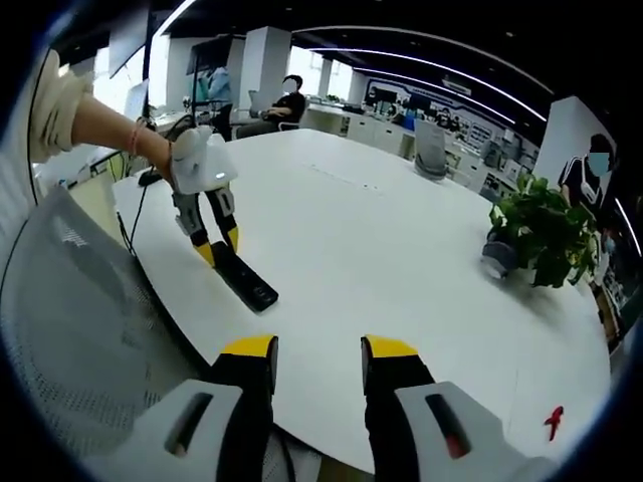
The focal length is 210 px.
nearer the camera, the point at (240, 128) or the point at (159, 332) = the point at (159, 332)
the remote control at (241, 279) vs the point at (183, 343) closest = the point at (183, 343)
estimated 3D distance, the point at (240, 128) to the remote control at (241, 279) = 2.441 metres
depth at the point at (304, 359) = 0.228 metres
